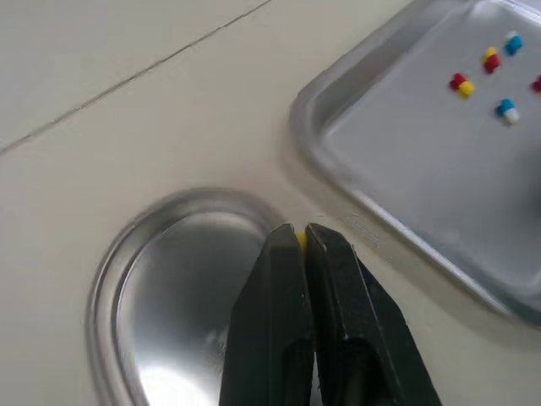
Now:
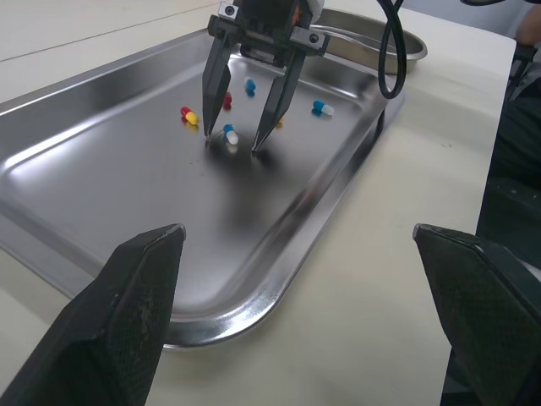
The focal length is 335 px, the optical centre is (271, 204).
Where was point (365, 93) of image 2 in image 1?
out of view
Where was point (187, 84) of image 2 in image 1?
[443, 36]
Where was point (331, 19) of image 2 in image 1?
out of view
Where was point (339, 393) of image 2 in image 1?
out of view
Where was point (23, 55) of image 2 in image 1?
out of view
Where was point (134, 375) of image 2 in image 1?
on the gripper
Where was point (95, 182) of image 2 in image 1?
[392, 150]
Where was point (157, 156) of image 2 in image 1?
[437, 128]
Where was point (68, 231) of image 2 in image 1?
[388, 198]
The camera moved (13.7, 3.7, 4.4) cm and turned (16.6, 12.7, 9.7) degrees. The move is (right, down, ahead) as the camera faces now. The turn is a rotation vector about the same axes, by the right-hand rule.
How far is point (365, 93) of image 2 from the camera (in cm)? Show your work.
Match in image 1: out of view, so can't triangulate
Estimated depth ≈ 31.4 cm
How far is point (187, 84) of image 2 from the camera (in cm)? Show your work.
Match in image 1: (443, 36)
Lens distortion: small
With the camera's turn undone = (443, 36) rotated by (-16.6, -12.7, -9.7) degrees = (328, 136)
Parallax in x = 328 - 187 = 141 px
Pixels from centre = 328 - 271 = 57 px
Depth = (focal length · move right - pixels from centre · move ahead) / parallax = (335 · 13.7 - 57 · 4.4) / 141 = (4589.5 - 250.8) / 141 = 4338.7 / 141 = 30.8 cm
